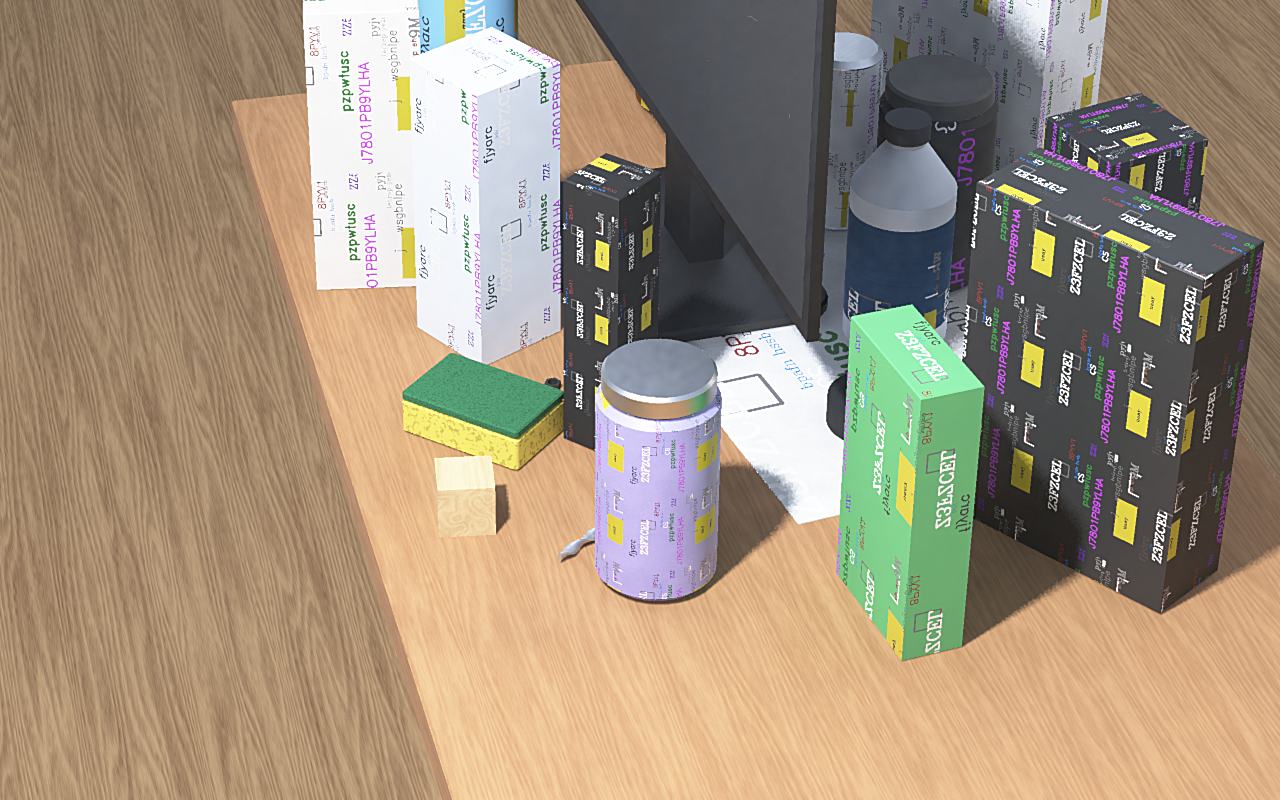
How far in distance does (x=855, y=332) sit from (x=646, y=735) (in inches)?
10.07

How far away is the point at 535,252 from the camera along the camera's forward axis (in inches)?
79.83

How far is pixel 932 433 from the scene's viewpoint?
1.700 m

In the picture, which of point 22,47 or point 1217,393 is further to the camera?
point 22,47

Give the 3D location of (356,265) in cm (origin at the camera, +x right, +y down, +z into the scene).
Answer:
(-19.3, -9.2, 211.0)

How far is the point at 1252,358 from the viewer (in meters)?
3.304

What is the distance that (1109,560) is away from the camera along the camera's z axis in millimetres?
1834

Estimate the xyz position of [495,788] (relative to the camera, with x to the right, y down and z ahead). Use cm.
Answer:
(-7.9, 21.1, 168.5)

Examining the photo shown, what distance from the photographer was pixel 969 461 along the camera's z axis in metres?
1.721

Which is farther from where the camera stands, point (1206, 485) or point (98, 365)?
point (98, 365)

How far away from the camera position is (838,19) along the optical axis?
3971mm

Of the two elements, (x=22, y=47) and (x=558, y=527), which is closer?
(x=558, y=527)

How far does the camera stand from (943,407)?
5.556 ft

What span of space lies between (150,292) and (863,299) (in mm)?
1508

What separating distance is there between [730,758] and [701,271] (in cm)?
50.5

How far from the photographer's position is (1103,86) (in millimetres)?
3825

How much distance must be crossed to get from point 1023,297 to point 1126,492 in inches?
5.06

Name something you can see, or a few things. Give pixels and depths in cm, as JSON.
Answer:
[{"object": "sponge", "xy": [483, 410], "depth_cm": 194.2}]
